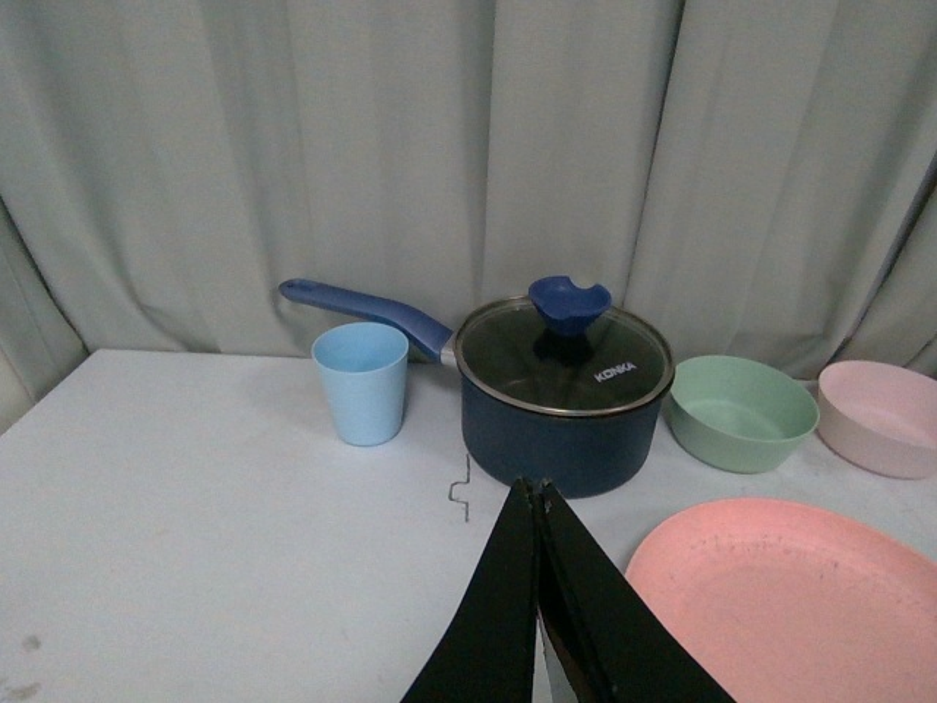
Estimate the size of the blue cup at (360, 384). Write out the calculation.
Physical size ≈ 10.3 cm
Edges: (360, 322), (360, 445)
Size in the image = 445 - 322 = 123 px
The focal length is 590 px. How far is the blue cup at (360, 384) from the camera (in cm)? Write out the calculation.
Distance from the camera = focal length * physical size / size in the image = 590 * 10.3 / 123 = 49.4 cm
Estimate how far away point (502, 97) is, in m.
0.419
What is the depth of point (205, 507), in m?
0.439
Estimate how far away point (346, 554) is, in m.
0.404
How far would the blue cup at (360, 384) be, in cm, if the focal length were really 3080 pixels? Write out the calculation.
Distance from the camera = focal length * physical size / size in the image = 3080 * 10.3 / 123 = 257.9 cm
